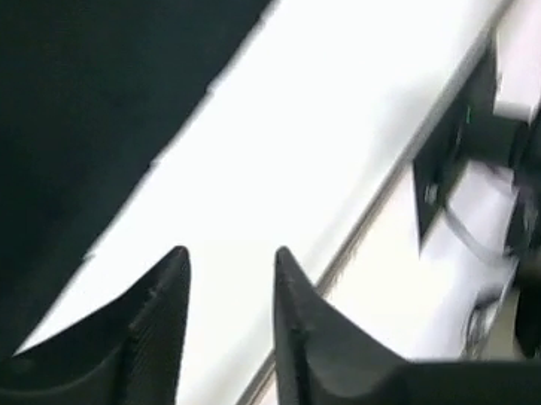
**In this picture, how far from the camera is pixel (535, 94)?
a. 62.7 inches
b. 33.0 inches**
b

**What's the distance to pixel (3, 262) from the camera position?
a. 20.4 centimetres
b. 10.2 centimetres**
a

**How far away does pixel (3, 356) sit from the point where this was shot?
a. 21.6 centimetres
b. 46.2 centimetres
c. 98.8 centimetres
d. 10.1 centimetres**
a

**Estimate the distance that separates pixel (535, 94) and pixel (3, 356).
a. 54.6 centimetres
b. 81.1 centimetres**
b

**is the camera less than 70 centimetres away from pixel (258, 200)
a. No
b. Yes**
b

